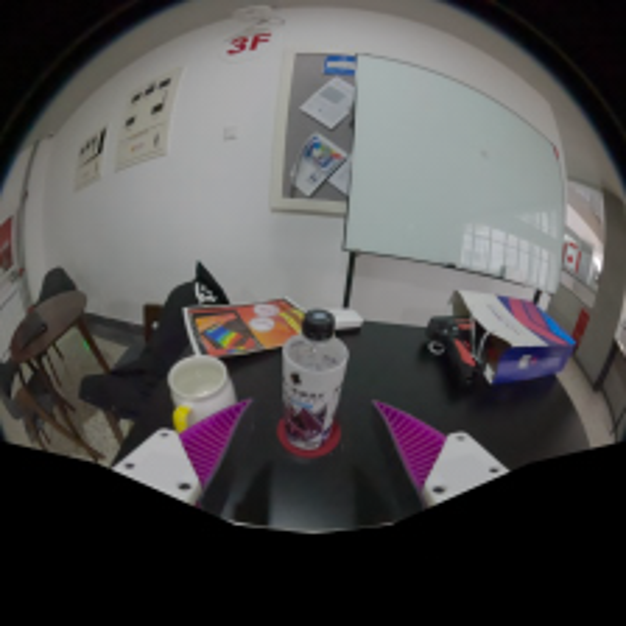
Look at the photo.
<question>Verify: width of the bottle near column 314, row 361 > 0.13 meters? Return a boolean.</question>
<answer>False</answer>
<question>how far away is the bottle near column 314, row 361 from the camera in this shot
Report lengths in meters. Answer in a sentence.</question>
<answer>The camera's distance to the bottle near column 314, row 361 comes out to 0.231 meters.</answer>
